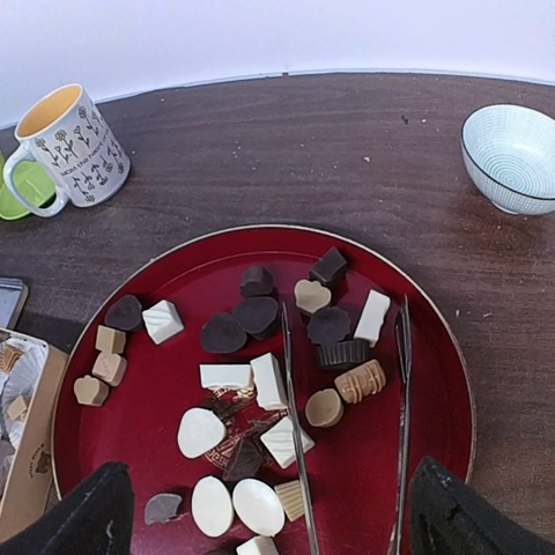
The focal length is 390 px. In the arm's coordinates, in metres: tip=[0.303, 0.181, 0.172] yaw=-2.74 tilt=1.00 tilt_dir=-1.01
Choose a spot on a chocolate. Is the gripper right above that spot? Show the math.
Chocolate: at (222, 335)
Spot straight below the gripper: (328, 491)
Offset right in the image ≈ -0.065 m
Offset up in the image ≈ 0.109 m
Image right, in the arm's axes = (cos(yaw), sin(yaw)) = (cos(-2.74), sin(-2.74)) = (-0.920, -0.391)
Image up, in the arm's axes = (-sin(yaw), cos(yaw)) = (0.391, -0.920)
Move = offset right × image right + offset up × image up = -0.065 × (-0.920, -0.391) + 0.109 × (0.391, -0.920) = (0.102, -0.075) m
Target = tip + move = (0.303, 0.181) + (0.102, -0.075) = (0.405, 0.106) m
Distance to move = √(0.102² + (-0.075)²) = 0.127 m
Lined up (within 0.02 m)? 0.127 ≥ 0.02, so no
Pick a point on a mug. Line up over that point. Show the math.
Mug: at (63, 133)
Spot straight below the gripper: (328, 491)
Offset right in the image ≈ -0.210 m
Offset up in the image ≈ 0.289 m
Image right, in the arm's axes = (cos(yaw), sin(yaw)) = (cos(-2.74), sin(-2.74)) = (-0.920, -0.391)
Image up, in the arm's axes = (-sin(yaw), cos(yaw)) = (0.391, -0.920)
Move = offset right × image right + offset up × image up = -0.210 × (-0.920, -0.391) + 0.289 × (0.391, -0.920) = (0.306, -0.184) m
Target = tip + move = (0.303, 0.181) + (0.306, -0.184) = (0.609, -0.003) m
Distance to move = √(0.306² + (-0.184)²) = 0.357 m
Already lined up (within 0.02 m)? 0.357 ≥ 0.02, so no
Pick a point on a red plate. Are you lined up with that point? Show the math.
Red plate: at (353, 459)
Spot straight below the gripper: (328, 491)
Offset right in the image ≈ 0.017 m
Offset up in the image ≈ 0.020 m
Image right, in the arm's axes = (cos(yaw), sin(yaw)) = (cos(-2.74), sin(-2.74)) = (-0.920, -0.391)
Image up, in the arm's axes = (-sin(yaw), cos(yaw)) = (0.391, -0.920)
Move = offset right × image right + offset up × image up = 0.017 × (-0.920, -0.391) + 0.020 × (0.391, -0.920) = (-0.008, -0.025) m
Target = tip + move = (0.303, 0.181) + (-0.008, -0.025) = (0.295, 0.156) m
Distance to move = √((-0.008)² + (-0.025)²) = 0.026 m
Lined up (within 0.02 m)? 0.026 ≥ 0.02, so no
